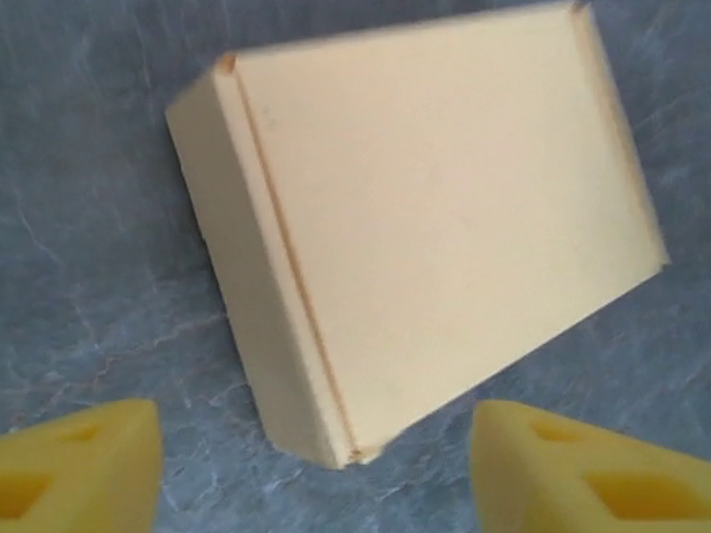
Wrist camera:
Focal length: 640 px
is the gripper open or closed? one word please open
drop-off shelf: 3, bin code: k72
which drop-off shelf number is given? the drop-off shelf is number 3.
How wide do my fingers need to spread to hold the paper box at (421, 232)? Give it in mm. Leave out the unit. 102
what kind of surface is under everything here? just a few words dark grey, stone-look surface with pale veins
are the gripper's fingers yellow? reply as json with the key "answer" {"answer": "yes"}
